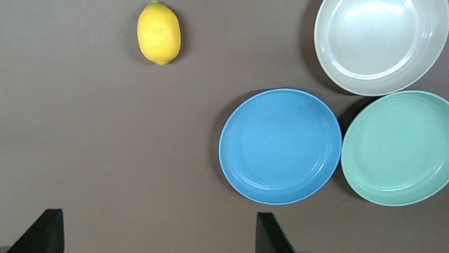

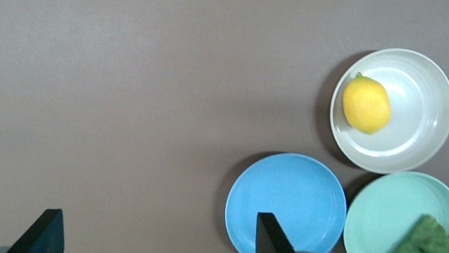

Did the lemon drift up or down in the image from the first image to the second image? down
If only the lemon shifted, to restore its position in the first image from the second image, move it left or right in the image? left
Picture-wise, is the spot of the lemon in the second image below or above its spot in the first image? below
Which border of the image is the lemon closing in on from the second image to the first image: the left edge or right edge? left edge
